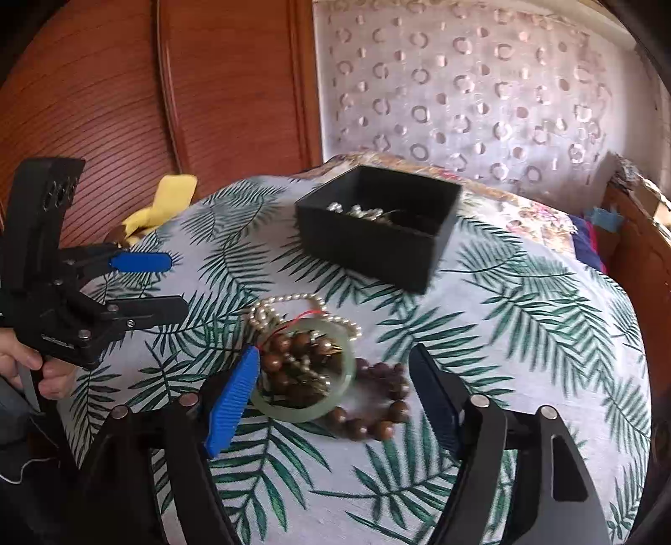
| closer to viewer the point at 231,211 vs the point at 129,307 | point at 129,307 |
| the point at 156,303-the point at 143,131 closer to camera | point at 156,303 |
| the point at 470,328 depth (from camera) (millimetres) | 177 |
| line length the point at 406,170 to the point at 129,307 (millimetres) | 1330 |
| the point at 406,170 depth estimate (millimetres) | 1199 |
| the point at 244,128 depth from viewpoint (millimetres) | 909 |
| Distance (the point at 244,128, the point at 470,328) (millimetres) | 1117 |
